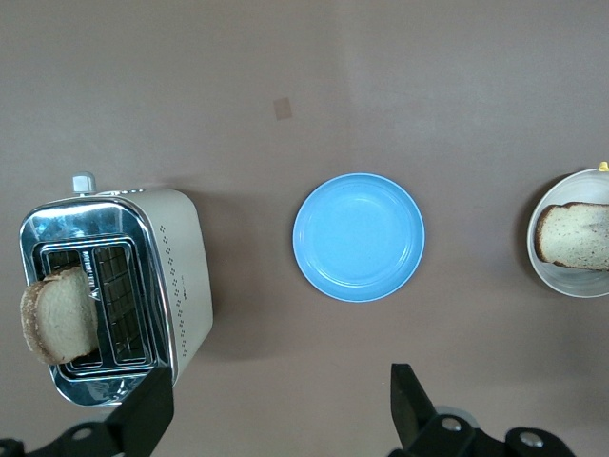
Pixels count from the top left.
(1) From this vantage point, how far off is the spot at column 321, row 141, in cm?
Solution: 55.7 cm.
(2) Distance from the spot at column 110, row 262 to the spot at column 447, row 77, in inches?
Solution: 20.6 in.
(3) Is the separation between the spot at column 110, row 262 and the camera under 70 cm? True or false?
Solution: True.
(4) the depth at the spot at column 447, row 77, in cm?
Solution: 53.9 cm.
